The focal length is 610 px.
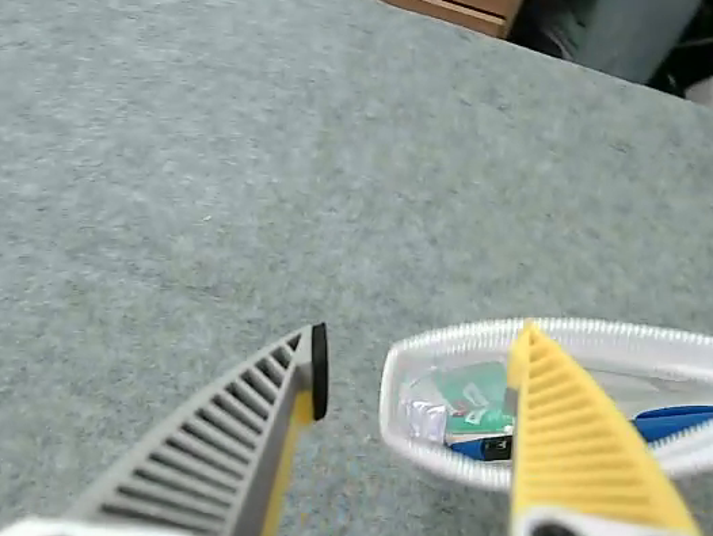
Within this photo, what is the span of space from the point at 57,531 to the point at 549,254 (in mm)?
398

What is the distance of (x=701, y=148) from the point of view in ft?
1.639

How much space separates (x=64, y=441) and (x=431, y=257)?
0.243m

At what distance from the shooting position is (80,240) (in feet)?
1.249

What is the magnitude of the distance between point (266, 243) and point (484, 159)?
17.7 cm

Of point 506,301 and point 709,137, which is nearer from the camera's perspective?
point 506,301

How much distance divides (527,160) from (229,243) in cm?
23.1

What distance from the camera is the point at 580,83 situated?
509mm

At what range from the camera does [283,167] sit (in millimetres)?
427

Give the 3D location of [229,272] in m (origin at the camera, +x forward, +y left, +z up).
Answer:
(0.387, 0.080, -0.003)

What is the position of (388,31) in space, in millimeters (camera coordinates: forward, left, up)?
(497, -26, 192)

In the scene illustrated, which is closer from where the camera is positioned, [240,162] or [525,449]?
[525,449]

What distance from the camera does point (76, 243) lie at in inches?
14.94

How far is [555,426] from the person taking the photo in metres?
0.103

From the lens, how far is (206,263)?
15.24 inches

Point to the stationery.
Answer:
(468, 406)

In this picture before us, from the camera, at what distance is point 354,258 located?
40.5 centimetres

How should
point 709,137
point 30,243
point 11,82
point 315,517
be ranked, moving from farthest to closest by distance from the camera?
point 709,137 → point 11,82 → point 30,243 → point 315,517

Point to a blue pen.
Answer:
[682, 415]
